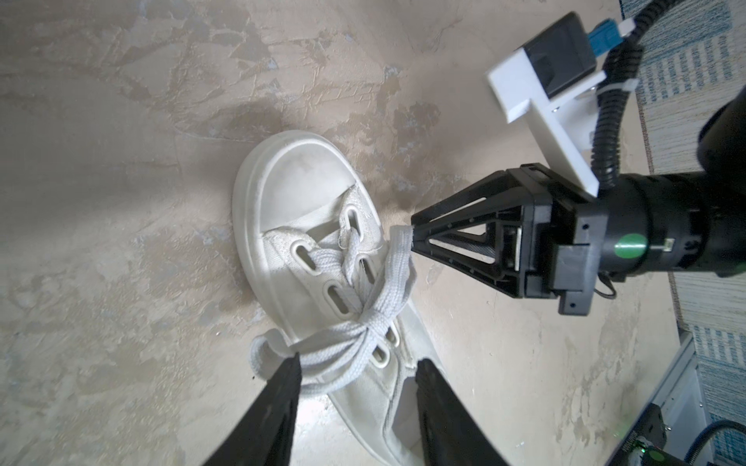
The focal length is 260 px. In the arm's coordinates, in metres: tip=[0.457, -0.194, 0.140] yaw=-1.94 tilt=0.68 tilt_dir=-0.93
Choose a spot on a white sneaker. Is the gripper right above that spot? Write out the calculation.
White sneaker: at (330, 280)
Going straight down, the gripper lands at: (318, 336)
Offset right in the image ≈ 0.011 m
Offset up in the image ≈ 0.026 m
Image right, in the arm's axes = (cos(yaw), sin(yaw)) = (cos(-1.94), sin(-1.94)) = (-0.361, -0.933)
Image up, in the arm's axes = (-sin(yaw), cos(yaw)) = (0.933, -0.361)
Move = offset right × image right + offset up × image up = 0.011 × (-0.361, -0.933) + 0.026 × (0.933, -0.361) = (0.020, -0.020) m
New position = tip + move = (0.457, -0.194) + (0.020, -0.020) = (0.477, -0.214) m
Length of the move = √(0.020² + (-0.020)²) = 0.028 m
Lined up (within 0.02 m)? 0.028 ≥ 0.02, so no
